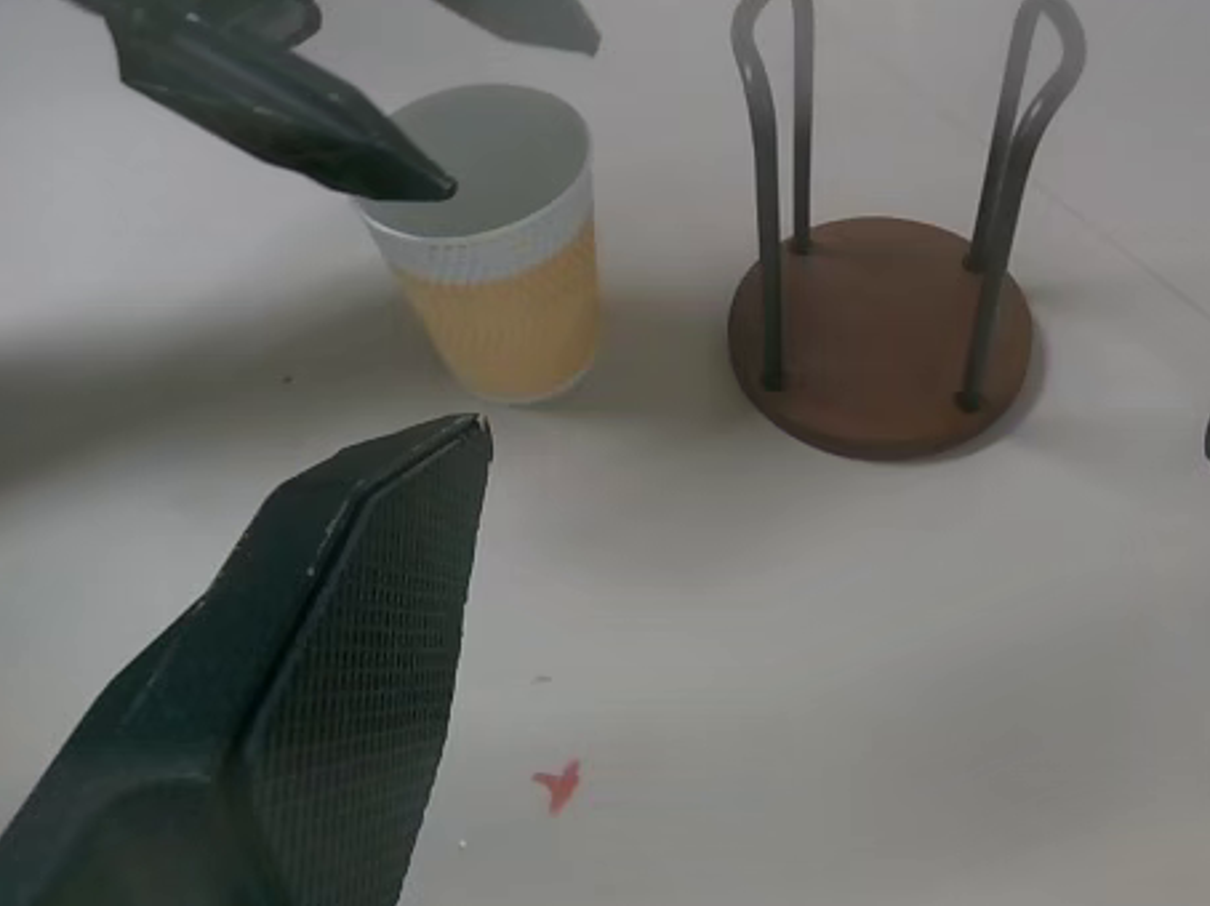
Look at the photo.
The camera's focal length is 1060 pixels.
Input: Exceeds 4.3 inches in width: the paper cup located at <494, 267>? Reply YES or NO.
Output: NO
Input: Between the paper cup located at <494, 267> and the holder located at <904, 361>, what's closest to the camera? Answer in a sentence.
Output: Of the holder located at <904, 361> and the paper cup located at <494, 267>, the one nearer the lens is the paper cup.
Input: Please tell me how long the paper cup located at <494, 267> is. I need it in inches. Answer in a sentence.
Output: In real life, the paper cup located at <494, 267> is about 3.9 inches long.
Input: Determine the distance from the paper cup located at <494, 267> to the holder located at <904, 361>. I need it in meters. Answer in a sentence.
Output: Taking depth into account, the paper cup located at <494, 267> and the holder located at <904, 361> are 0.140 meters apart.
